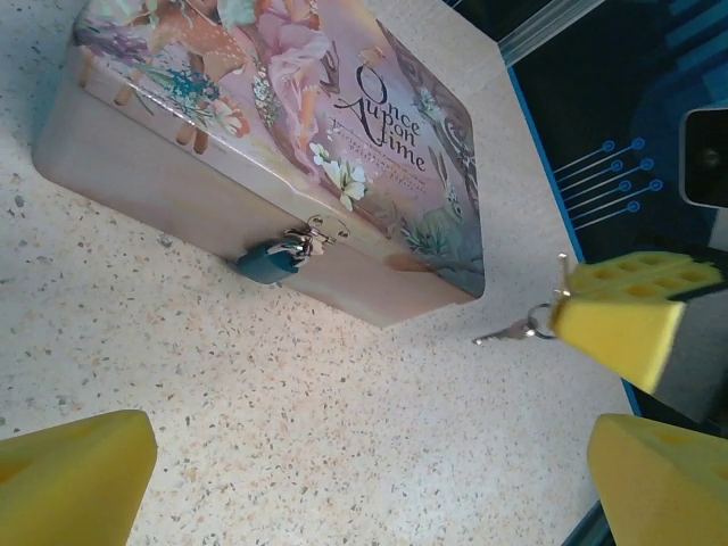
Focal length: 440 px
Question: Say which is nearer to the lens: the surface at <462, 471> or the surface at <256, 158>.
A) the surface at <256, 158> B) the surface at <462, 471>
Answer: A) the surface at <256, 158>

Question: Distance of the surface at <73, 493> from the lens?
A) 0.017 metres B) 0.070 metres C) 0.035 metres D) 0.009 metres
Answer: B) 0.070 metres

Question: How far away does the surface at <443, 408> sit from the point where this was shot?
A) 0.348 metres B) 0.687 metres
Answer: A) 0.348 metres

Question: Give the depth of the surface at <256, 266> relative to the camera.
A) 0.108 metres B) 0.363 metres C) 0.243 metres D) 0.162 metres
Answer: C) 0.243 metres

